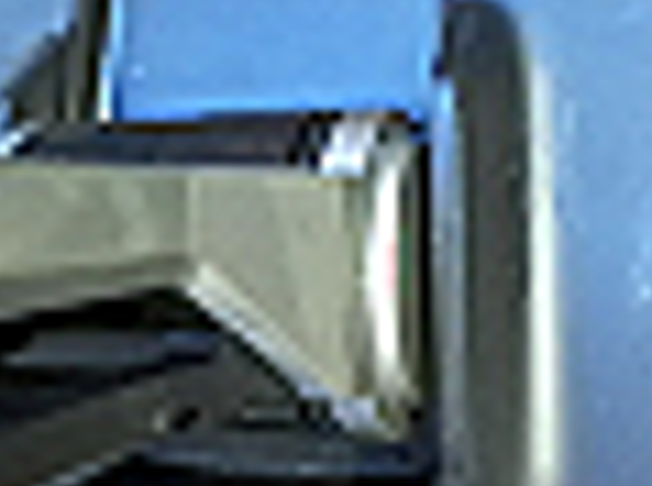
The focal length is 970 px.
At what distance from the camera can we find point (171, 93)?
1.560 ft

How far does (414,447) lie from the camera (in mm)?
421

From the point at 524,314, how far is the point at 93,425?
206 millimetres

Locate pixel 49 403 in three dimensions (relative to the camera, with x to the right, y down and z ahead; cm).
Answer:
(-6.3, 3.6, 22.4)

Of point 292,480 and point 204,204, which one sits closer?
point 204,204

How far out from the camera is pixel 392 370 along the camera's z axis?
344mm

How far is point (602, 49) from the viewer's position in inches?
15.22

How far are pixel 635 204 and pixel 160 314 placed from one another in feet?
0.66

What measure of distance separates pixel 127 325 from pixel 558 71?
212 mm

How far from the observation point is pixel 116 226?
0.22 m

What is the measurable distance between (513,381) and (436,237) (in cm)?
6.5

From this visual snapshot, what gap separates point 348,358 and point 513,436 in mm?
96

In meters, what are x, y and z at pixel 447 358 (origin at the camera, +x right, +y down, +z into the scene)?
(0.046, 0.043, 0.372)

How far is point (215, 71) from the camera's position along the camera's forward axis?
1.540 ft

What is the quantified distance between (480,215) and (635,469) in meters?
0.11

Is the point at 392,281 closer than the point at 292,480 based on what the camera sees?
Yes

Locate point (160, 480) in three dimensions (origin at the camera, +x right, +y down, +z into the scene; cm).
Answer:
(-7.6, 10.8, 45.2)

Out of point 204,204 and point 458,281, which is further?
point 458,281

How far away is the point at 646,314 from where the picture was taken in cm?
37.5

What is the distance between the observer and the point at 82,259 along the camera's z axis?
0.21 m

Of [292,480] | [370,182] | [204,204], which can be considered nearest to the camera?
[204,204]

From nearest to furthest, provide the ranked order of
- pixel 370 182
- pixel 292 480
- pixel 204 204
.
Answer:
1. pixel 204 204
2. pixel 370 182
3. pixel 292 480

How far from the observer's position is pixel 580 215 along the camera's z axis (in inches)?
15.16
